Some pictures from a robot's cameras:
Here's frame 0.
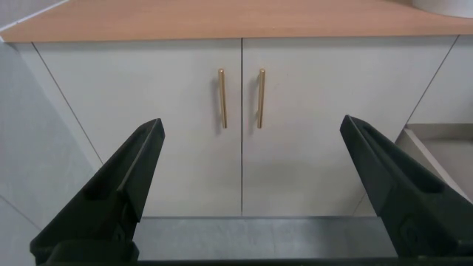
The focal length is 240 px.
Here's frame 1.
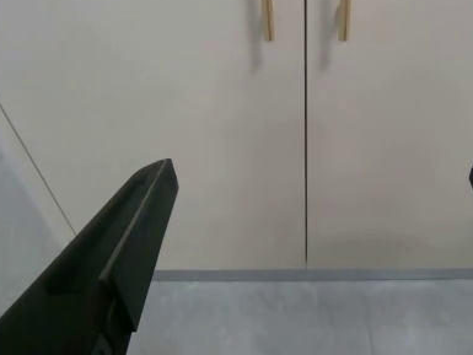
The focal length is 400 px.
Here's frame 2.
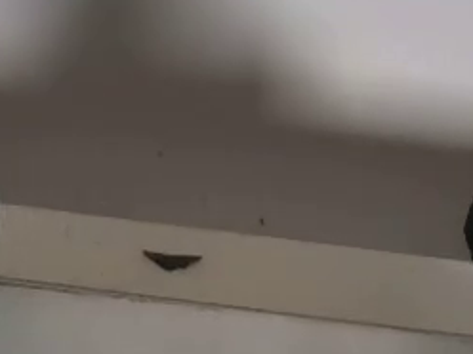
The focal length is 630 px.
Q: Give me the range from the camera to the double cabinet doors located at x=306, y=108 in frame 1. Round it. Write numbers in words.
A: Nineteen inches.
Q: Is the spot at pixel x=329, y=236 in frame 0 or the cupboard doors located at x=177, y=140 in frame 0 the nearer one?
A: The cupboard doors located at x=177, y=140 in frame 0.
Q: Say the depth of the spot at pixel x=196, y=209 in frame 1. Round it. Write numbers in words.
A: Twenty-four inches.
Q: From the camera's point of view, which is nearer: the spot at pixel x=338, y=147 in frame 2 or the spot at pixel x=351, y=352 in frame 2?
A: The spot at pixel x=351, y=352 in frame 2.
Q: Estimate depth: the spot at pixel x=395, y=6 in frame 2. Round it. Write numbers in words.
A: Twelve inches.
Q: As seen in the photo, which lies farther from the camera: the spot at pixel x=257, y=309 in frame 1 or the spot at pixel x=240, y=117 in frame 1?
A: The spot at pixel x=257, y=309 in frame 1.
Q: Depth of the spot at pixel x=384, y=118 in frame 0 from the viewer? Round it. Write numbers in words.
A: Twenty-one inches.
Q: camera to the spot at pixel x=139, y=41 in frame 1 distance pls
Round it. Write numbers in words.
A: Eighteen inches.
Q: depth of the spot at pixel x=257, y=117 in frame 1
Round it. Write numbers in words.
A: Nineteen inches.
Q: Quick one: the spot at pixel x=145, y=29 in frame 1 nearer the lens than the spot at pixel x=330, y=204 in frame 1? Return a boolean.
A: True
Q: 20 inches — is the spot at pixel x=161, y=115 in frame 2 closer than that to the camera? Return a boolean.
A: True
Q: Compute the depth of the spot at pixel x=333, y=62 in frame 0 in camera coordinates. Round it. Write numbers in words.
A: Seventeen inches.
